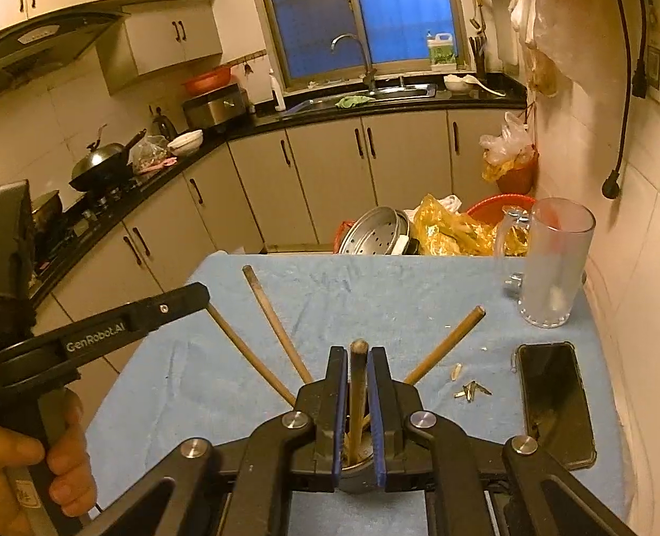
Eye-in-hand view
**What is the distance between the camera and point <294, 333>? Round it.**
About 46 cm.

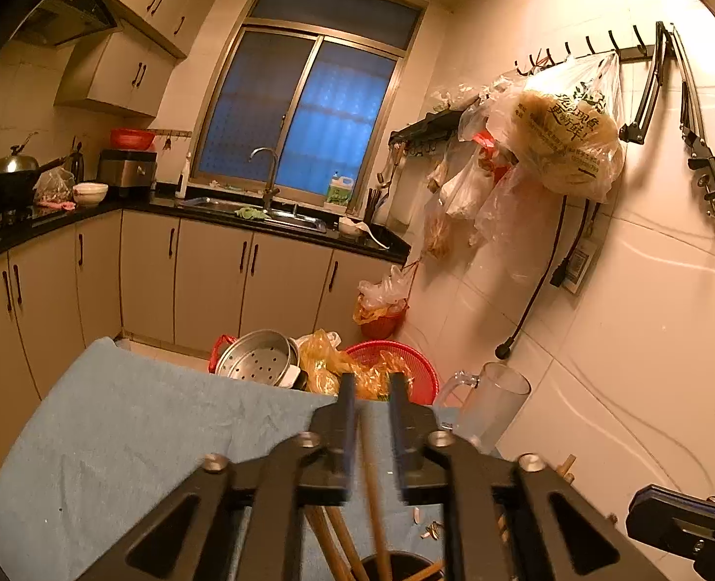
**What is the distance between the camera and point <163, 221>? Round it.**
About 116 cm.

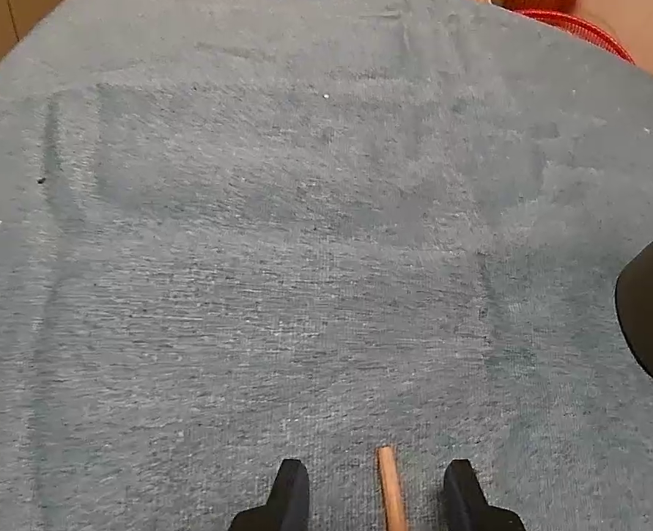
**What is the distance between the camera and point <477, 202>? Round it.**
About 20 cm.

